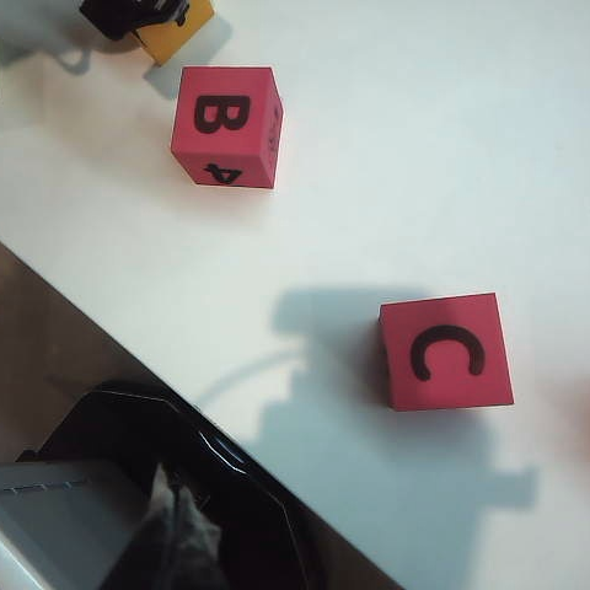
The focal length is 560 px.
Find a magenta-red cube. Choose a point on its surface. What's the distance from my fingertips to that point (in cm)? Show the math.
Where the fingertips would meet: at (174, 510), depth ~ 9.6 cm
Magenta-red cube: at (229, 107), depth ~ 30.4 cm
Ahead = object depth - fingertip depth = 30.4 - 9.6 = 20.8 cm
Right of the fingertips ~ 1.0 cm
Down from the fingertips ~ -13.8 cm
Straight-line distance = sqrt(ahead**2 + right**2 + down**2) = sqrt(20.8**2 + 1.0**2 + (-13.8)**2) = 25.0 cm
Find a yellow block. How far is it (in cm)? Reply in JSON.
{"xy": [161, 39], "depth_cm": 35.7}
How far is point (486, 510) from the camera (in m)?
0.29
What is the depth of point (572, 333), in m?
0.29
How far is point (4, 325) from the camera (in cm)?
120.8
